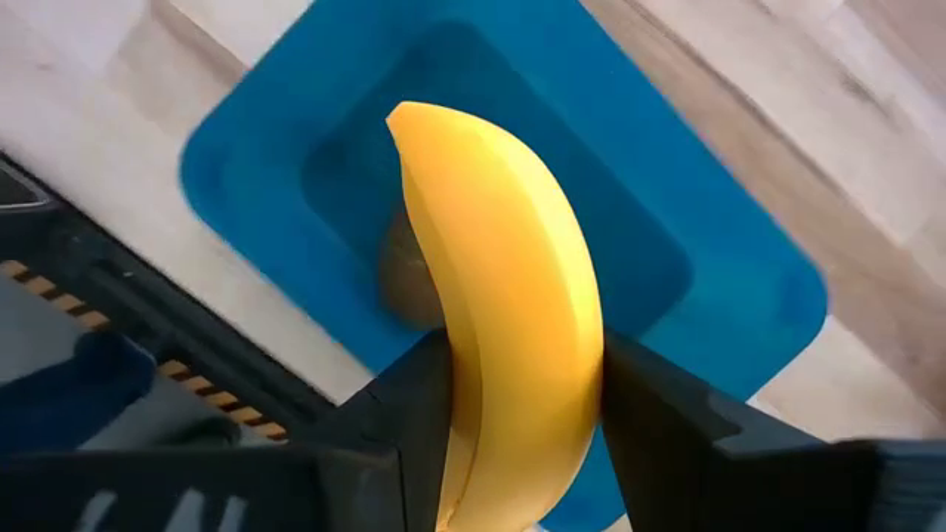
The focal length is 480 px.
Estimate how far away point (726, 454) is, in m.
0.056
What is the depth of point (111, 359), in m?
0.220
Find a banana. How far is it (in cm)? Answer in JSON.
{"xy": [494, 223], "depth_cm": 8.4}
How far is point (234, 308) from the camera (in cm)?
21.6
